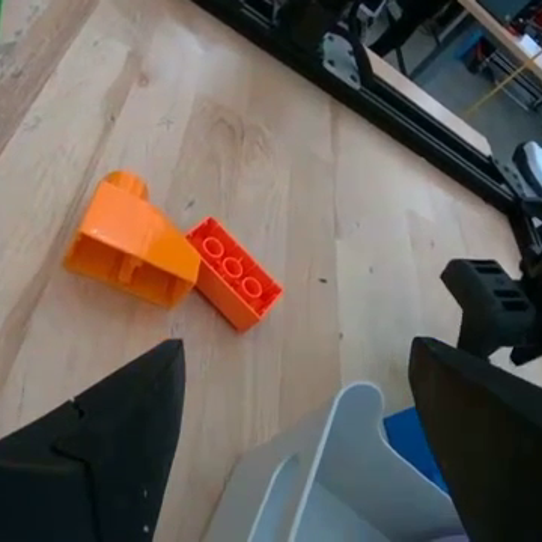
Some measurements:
> If the red brick at 234,271 should be pushed away from the orange brick at 131,250, do the fingers go on its right or left side in the camera image?
left
> After turning the image a quarter turn clockwise, would the red brick at 234,271 sit below or above the orange brick at 131,250?
below
